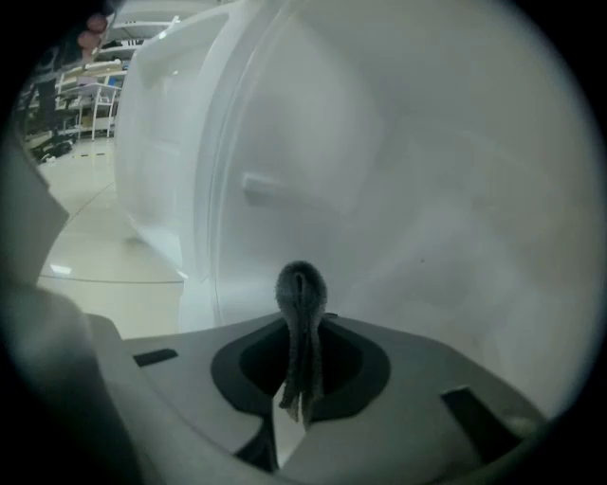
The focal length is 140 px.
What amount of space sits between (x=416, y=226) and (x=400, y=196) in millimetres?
38

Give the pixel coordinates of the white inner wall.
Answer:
[428, 188]

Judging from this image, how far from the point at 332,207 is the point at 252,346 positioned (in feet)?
0.430

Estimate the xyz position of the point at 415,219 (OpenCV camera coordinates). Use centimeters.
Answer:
(11.8, -2.1, 12.8)

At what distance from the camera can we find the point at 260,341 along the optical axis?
6.4 cm

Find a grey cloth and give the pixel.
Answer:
[300, 326]

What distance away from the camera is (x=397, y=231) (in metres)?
0.137

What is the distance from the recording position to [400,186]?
0.400 feet

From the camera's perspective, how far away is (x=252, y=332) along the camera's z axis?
70mm

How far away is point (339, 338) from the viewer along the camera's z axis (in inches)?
2.72

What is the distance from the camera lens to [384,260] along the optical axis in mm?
149

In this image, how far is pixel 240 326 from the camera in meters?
0.076

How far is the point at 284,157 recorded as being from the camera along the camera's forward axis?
13.0 centimetres

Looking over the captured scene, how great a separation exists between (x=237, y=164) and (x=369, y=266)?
0.617 feet

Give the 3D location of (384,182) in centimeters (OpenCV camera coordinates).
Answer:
(7.9, -5.6, 12.4)

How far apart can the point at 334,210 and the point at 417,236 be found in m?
0.097
